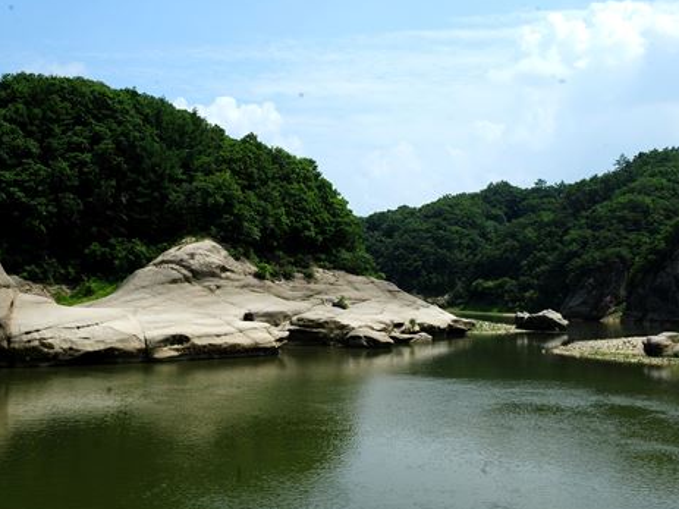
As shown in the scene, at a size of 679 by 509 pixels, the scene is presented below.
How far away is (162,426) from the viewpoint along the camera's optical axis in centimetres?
2460

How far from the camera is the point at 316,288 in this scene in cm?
6496

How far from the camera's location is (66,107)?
62.9 meters

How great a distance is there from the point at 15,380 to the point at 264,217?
36576mm

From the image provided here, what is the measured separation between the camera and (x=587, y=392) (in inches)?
1352

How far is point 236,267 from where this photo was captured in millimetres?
57890

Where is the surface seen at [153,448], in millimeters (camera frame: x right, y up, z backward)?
(-5129, -5323, -21726)

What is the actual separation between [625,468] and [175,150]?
5502cm

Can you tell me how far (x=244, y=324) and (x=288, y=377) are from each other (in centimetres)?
950

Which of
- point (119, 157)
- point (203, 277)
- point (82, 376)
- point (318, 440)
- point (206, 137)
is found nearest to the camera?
point (318, 440)

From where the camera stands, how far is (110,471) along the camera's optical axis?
1940 cm

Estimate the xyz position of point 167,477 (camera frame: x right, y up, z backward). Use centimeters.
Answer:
(-412, -535, -1899)

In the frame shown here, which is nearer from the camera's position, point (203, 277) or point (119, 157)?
point (203, 277)

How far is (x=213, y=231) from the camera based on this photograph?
208 ft

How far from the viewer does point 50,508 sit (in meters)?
16.5

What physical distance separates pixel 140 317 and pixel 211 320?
4230 mm

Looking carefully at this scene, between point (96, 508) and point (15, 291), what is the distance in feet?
79.2

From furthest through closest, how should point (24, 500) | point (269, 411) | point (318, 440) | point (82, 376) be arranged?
1. point (82, 376)
2. point (269, 411)
3. point (318, 440)
4. point (24, 500)

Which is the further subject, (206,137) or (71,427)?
(206,137)

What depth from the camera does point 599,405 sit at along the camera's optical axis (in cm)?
3084

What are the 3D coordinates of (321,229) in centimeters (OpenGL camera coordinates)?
(-168, 235, -7440)

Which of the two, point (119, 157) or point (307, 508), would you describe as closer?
point (307, 508)

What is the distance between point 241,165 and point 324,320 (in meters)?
22.5
